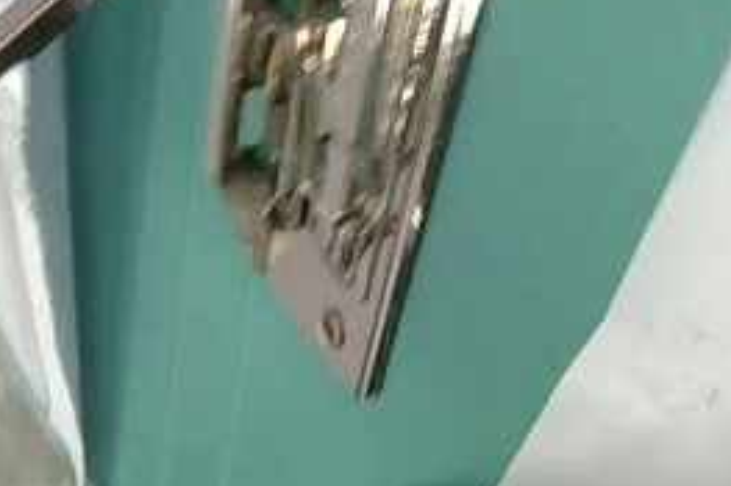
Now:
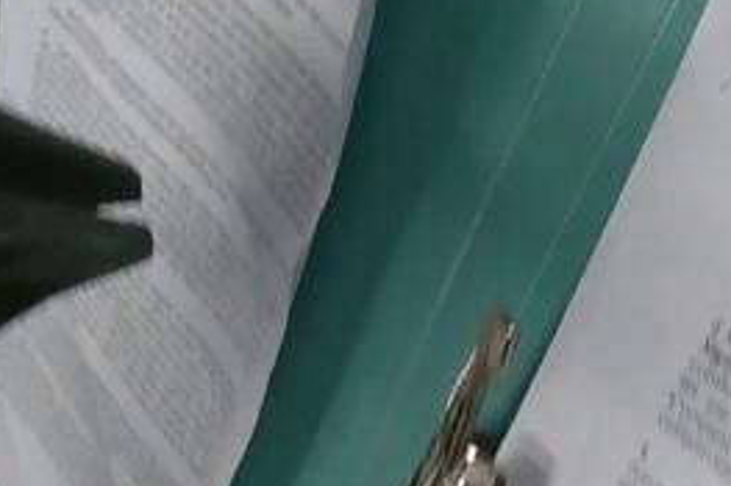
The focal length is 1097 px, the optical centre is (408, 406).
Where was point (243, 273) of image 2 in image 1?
out of view
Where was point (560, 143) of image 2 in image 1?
out of view
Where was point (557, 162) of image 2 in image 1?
out of view
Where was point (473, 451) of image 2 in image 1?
out of view
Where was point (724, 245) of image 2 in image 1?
out of view
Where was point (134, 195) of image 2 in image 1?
out of view
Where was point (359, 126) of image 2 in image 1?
out of view
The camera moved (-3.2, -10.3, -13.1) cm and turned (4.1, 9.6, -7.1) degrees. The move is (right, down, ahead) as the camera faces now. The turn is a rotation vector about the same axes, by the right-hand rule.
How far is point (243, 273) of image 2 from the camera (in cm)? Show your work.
Match in image 1: out of view, so can't triangulate
Depth ≈ 30.2 cm
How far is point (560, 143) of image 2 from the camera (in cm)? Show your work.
Match in image 1: out of view, so can't triangulate
Depth ≈ 22.0 cm
